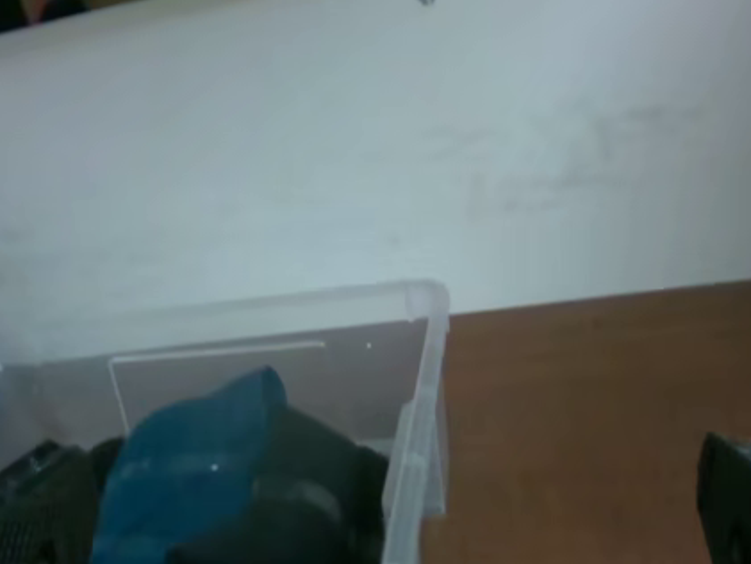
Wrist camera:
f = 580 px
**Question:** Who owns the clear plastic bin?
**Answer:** I can't tell from the photo who owns it.

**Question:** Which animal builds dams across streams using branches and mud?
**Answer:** The beaver

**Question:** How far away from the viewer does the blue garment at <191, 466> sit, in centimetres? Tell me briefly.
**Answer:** Maybe 36.3 cm.

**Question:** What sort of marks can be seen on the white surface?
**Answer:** Faint grey smudges

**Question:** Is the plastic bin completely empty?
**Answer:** No, there are things inside the bin.

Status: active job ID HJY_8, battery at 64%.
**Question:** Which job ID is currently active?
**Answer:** HJY_8

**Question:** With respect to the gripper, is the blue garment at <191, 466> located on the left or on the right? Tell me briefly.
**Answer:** Easy: left.

